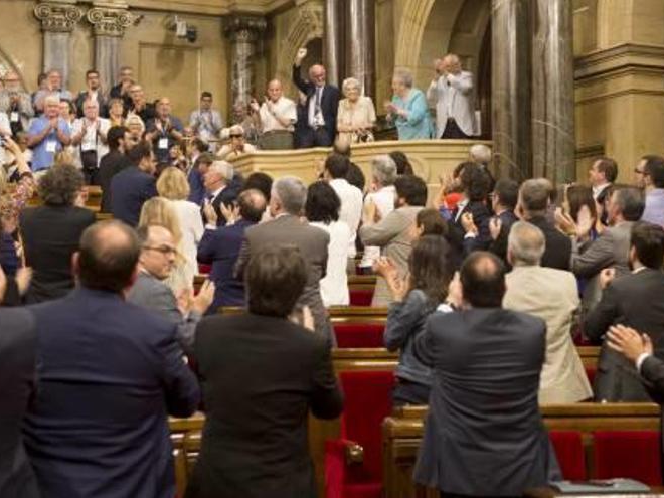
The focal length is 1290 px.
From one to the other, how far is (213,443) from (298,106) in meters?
11.2

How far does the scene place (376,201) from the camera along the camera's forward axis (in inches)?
369

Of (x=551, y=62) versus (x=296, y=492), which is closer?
(x=296, y=492)

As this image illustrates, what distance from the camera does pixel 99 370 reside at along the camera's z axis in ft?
11.6

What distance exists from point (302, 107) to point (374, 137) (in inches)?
74.2

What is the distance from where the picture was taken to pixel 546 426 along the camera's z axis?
4758mm

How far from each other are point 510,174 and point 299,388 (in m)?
9.46

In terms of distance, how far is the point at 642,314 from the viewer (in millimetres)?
5278

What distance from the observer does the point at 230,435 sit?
3.77m

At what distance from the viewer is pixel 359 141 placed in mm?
13578

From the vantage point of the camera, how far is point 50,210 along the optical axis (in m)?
6.16

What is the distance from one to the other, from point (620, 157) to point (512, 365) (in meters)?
9.72

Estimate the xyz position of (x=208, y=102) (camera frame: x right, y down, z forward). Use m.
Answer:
(-1.72, -2.05, 17.98)

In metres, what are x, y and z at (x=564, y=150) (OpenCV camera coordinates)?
(2.30, -0.98, 12.76)

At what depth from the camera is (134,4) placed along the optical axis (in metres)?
20.3

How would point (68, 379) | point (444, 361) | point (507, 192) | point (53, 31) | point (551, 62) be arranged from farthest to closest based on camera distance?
point (53, 31) > point (551, 62) > point (507, 192) > point (444, 361) > point (68, 379)

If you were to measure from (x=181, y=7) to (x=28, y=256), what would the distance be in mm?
15171

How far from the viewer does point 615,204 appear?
21.8ft

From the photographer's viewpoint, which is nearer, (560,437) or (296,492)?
(296,492)

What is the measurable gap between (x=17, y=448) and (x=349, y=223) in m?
5.96

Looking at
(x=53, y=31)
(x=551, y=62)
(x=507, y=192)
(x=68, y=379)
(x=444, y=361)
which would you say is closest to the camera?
(x=68, y=379)

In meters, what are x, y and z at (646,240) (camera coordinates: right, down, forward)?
(1.29, -0.03, 5.31)

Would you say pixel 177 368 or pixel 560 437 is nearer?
pixel 177 368
